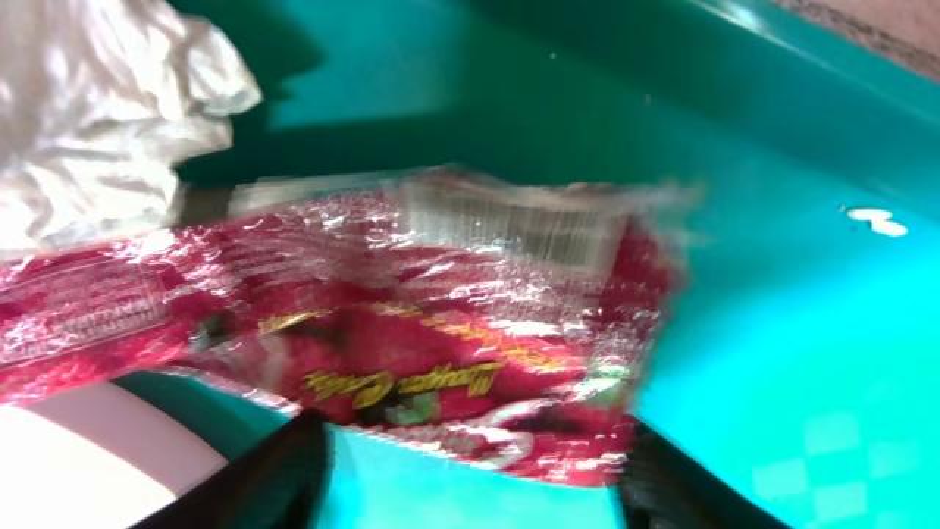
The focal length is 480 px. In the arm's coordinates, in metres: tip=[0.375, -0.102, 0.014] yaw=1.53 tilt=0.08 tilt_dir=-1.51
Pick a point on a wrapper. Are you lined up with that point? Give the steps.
Wrapper: pixel (432, 303)
Where the gripper would land: (466, 435)
Error right in the picture ≈ -0.005 m
Error up in the picture ≈ 0.033 m
Picture right, in the arm's axes = (cos(yaw), sin(yaw)) = (cos(1.53), sin(1.53)) = (0.041, 0.999)
Picture up, in the arm's axes = (-sin(yaw), cos(yaw)) = (-0.999, 0.041)
Move = error right × picture right + error up × picture up = -0.005 × (0.041, 0.999) + 0.033 × (-0.999, 0.041) = (-0.033, -0.004) m
New position = tip + move = (0.375, -0.102) + (-0.033, -0.004) = (0.342, -0.106) m
Distance to move = √((-0.033)² + (-0.004)²) = 0.033 m
Lined up (within 0.02 m)? 0.033 ≥ 0.02, so no
